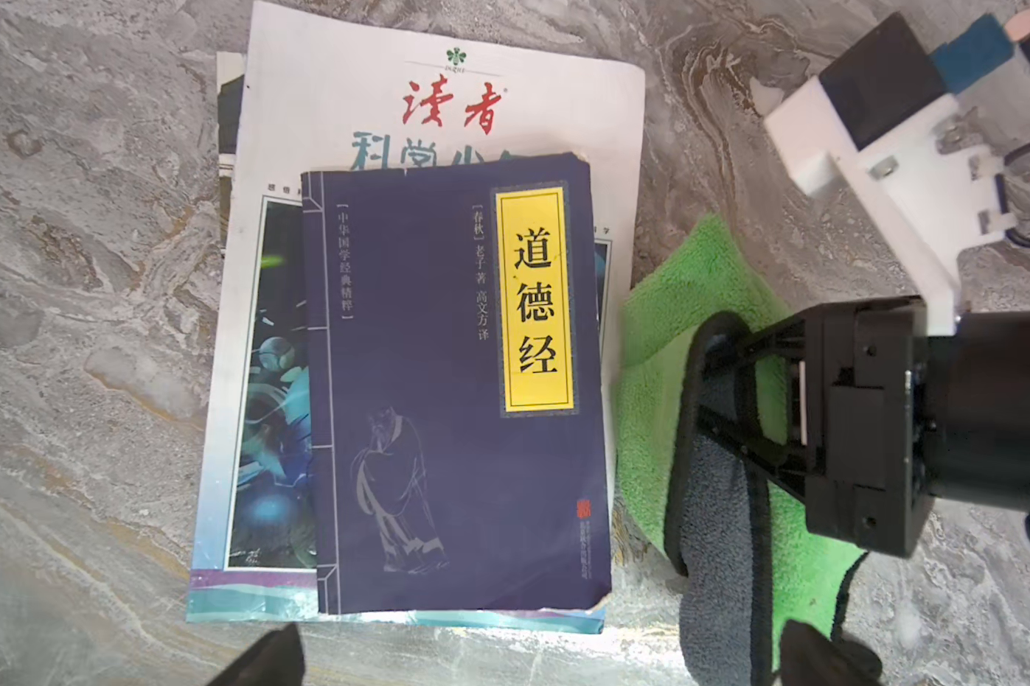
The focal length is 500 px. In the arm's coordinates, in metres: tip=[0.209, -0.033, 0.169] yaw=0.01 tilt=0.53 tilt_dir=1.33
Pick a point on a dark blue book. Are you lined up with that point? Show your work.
Dark blue book: pixel (460, 504)
Spot straight below the gripper: (502, 505)
Gap right in the picture ≈ -0.018 m
Gap up in the picture ≈ 0.000 m
Picture right, in the arm's axes = (cos(yaw), sin(yaw)) = (cos(0.01), sin(0.01)) = (1.000, 0.010)
Picture up, in the arm's axes = (-sin(yaw), cos(yaw)) = (-0.010, 1.000)
Move = gap right × picture right + gap up × picture up = -0.018 × (1.000, 0.010) + 0.000 × (-0.010, 1.000) = (-0.018, 0.000) m
New position = tip + move = (0.209, -0.033) + (-0.018, 0.000) = (0.191, -0.033) m
Distance to move = √((-0.018)² + 0.000²) = 0.018 m
Lined up (within 0.02 m)? 0.018 < 0.02, so yes
